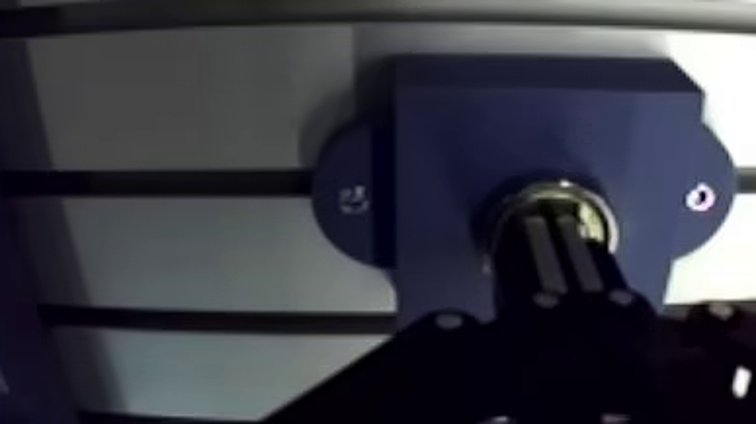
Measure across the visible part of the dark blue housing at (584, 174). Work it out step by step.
Real size: about 11.6 cm
Endpoints: (313, 198), (732, 161)
Apparent size = sqrt((732 - 313)^2 + (198 - 161)^2) = 421 px
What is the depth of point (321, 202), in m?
0.199
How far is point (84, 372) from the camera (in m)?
0.241
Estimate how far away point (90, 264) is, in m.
0.219
